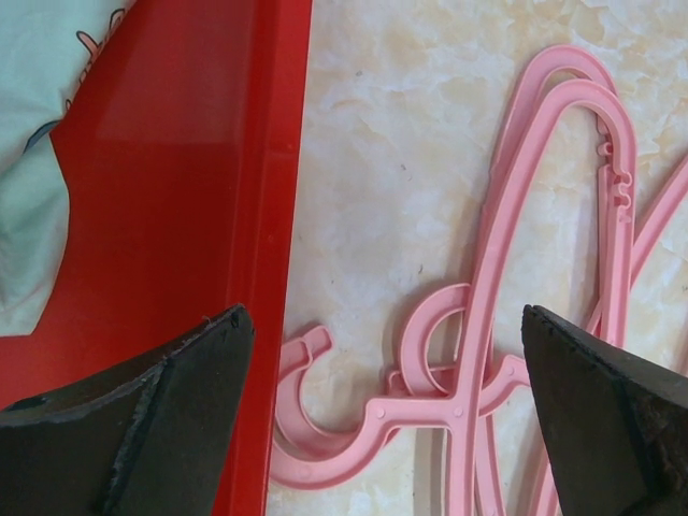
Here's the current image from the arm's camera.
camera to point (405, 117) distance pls 27.1 centimetres.
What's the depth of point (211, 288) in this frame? 24.3 centimetres.
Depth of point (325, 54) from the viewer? 26.2 centimetres.
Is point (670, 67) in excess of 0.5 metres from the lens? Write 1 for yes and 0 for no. 0
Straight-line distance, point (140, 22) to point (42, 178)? 9.0 centimetres.
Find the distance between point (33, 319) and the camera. 22.0 centimetres.
